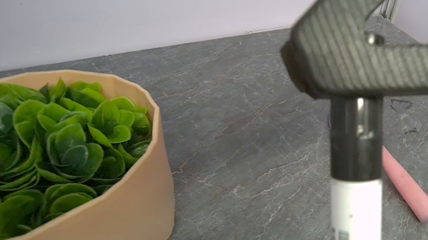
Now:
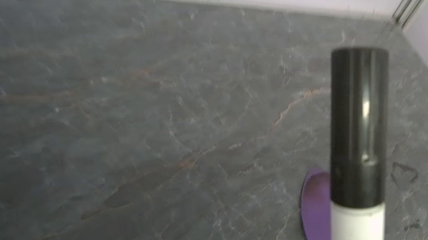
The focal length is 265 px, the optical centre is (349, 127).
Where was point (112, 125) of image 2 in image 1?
[216, 100]
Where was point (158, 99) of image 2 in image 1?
[235, 86]
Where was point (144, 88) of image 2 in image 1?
[226, 82]
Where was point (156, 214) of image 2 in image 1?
[249, 134]
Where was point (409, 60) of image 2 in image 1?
[396, 37]
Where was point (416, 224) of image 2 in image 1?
[414, 130]
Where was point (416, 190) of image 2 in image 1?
[412, 112]
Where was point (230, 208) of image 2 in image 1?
[287, 130]
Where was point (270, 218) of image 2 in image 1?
[312, 133]
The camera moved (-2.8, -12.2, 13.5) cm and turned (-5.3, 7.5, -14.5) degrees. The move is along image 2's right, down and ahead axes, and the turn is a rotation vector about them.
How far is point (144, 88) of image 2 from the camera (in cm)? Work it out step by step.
In image 1: (226, 82)
Lens distortion: small
Corrected for the turn = (226, 82) rotated by (5.3, -7.5, 14.5) degrees = (198, 15)
Parallax in y = 15 - 88 = -73 px
Pixels from centre = 15 - 127 = -112 px
Depth = (focal length * move down - pixels from centre * move ahead) / parallax = (265 * (-12.2) - (-112) * 13.5) / (-73) = (-3233 - (-1512)) / (-73) = -1721 / (-73) = 23.6 cm
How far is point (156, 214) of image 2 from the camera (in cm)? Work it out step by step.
In image 1: (249, 134)
Lens distortion: small, but non-square pixels can throw off triangulation
Depth by eye: about 19.7 cm
